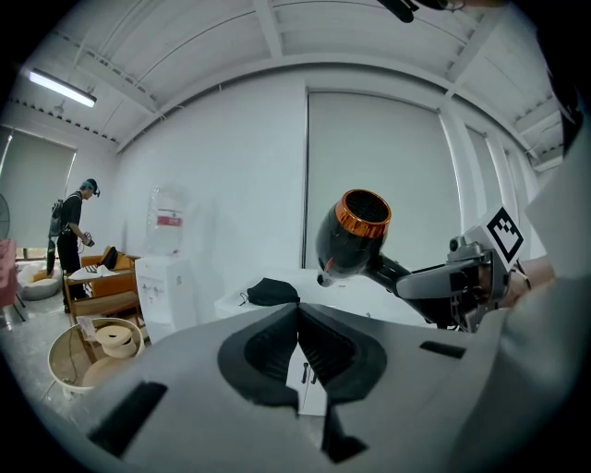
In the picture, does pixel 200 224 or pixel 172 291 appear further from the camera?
pixel 200 224

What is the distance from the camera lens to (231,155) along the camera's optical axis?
1.000 metres

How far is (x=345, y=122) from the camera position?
3.409 ft

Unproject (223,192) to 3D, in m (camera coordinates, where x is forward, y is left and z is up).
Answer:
(0.988, 0.570, 0.332)

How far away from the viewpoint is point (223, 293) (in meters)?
0.948

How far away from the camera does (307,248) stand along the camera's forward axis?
3.341 ft

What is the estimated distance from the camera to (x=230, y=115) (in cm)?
104.5

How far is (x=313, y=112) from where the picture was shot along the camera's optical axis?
108.3cm

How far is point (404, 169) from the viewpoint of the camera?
37.63 inches

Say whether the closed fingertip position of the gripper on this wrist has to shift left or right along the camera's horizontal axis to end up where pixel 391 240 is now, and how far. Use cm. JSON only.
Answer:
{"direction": "right", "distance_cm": 71.6}

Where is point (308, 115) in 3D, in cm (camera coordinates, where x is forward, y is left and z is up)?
(108.6, -12.1, 115.1)

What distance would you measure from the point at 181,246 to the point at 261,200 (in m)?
0.679

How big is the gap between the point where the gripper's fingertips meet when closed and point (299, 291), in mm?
686

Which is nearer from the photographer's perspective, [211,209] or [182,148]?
[211,209]

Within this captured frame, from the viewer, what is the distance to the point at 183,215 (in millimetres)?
828

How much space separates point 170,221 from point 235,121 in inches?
41.37

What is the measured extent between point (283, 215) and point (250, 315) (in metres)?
0.849

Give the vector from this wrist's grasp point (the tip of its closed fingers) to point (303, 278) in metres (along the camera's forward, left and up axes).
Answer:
(0.706, -0.035, -0.208)

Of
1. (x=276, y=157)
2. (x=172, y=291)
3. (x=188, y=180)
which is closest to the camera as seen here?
(x=172, y=291)

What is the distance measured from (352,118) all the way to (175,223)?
1694 millimetres

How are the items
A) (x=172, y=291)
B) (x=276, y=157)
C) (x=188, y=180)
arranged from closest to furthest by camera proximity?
(x=172, y=291) → (x=276, y=157) → (x=188, y=180)

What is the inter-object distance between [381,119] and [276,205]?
1345mm

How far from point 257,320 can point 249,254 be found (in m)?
0.906

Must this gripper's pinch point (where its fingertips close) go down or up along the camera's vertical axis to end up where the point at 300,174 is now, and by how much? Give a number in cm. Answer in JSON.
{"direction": "up", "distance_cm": 47.2}

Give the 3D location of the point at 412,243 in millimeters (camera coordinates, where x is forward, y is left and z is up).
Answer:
(921, -922, -65)

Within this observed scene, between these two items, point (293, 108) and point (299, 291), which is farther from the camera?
point (293, 108)

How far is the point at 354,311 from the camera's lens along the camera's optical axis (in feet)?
2.220
